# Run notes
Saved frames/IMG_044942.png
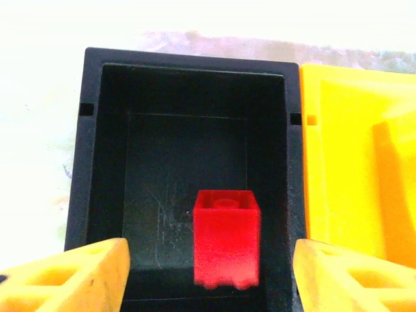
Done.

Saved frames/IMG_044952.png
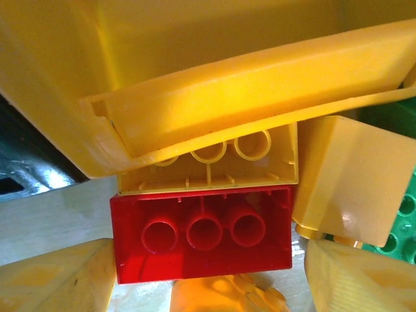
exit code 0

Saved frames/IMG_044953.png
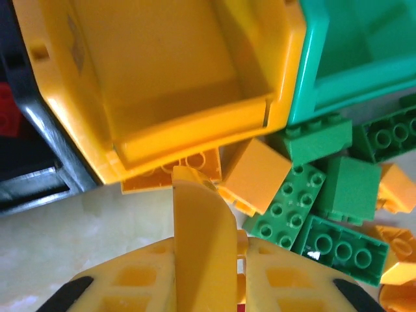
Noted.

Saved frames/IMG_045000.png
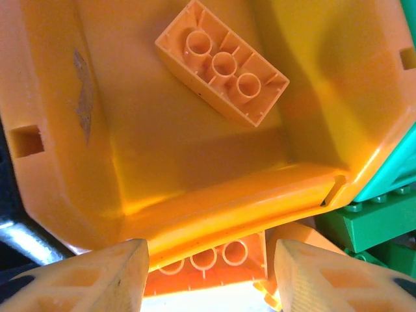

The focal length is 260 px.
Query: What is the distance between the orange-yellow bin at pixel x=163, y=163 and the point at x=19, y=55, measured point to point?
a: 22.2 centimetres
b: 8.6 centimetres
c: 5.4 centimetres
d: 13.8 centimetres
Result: b
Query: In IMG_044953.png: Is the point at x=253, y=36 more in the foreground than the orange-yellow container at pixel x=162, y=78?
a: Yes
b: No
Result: a
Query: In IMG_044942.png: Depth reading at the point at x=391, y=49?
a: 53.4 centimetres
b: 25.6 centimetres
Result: b
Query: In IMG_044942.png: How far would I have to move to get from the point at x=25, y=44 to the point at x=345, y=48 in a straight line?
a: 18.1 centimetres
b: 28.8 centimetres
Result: b
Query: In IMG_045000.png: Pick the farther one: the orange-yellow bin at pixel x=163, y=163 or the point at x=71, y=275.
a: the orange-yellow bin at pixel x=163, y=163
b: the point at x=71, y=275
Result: a
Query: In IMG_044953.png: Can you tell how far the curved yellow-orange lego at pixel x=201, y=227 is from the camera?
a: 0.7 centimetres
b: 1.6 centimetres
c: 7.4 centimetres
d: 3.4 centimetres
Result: c
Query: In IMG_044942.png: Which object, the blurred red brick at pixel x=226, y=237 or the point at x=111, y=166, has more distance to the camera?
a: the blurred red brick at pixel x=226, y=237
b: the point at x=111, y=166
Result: b
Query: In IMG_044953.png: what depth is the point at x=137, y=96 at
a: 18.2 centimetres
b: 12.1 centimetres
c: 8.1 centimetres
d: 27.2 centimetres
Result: a
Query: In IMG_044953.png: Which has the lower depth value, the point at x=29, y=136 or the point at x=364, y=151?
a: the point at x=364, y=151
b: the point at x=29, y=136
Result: b
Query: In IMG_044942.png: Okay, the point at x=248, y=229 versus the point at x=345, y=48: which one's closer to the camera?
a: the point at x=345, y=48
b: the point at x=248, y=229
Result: b
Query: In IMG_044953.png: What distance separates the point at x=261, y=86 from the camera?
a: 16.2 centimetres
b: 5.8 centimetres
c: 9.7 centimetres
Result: a
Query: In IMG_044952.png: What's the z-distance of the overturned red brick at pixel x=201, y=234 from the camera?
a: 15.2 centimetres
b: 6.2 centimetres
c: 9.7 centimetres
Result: c
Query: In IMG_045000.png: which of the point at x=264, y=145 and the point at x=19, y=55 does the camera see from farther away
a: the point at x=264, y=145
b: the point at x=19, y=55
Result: a
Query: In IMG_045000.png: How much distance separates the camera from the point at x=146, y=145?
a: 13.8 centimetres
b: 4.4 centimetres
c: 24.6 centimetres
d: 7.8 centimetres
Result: a
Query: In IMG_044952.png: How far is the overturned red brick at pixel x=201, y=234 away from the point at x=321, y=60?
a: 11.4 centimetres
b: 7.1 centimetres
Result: b
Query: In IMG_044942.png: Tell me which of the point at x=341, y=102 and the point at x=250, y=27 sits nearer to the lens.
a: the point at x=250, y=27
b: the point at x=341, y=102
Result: b
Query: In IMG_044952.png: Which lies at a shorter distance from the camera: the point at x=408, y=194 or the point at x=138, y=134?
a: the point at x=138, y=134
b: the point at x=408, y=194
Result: a
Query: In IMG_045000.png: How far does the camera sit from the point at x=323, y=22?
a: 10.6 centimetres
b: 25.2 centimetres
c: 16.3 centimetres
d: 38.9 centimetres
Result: a
